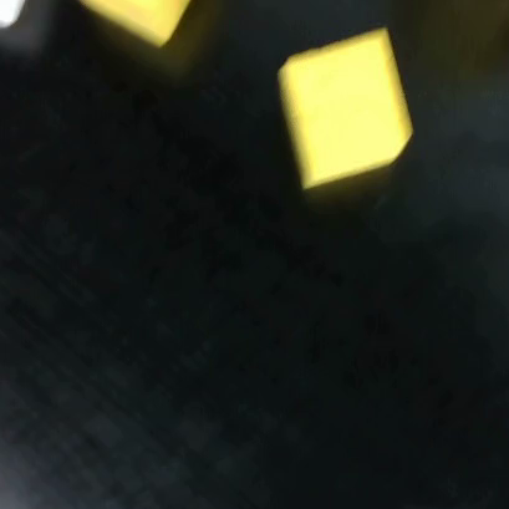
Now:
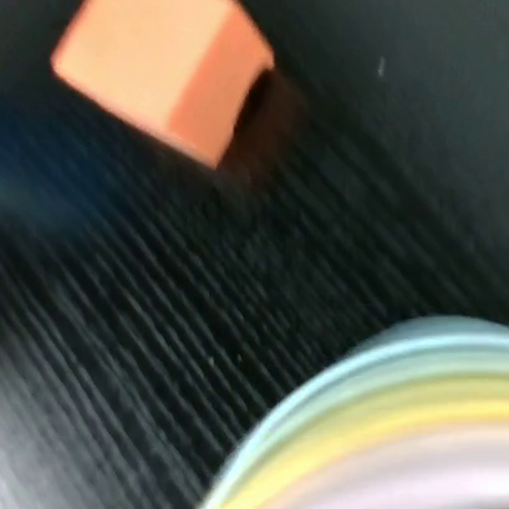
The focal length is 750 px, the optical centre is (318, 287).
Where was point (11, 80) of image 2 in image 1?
out of view
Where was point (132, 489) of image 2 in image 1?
out of view
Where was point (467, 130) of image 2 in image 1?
out of view
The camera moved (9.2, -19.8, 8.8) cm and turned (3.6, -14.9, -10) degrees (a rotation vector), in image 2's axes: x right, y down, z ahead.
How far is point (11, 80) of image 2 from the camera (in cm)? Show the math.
Match in image 1: out of view, so can't triangulate
Estimated depth ≈ 23.0 cm
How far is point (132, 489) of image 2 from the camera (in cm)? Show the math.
Match in image 1: out of view, so can't triangulate
Estimated depth ≈ 21.1 cm
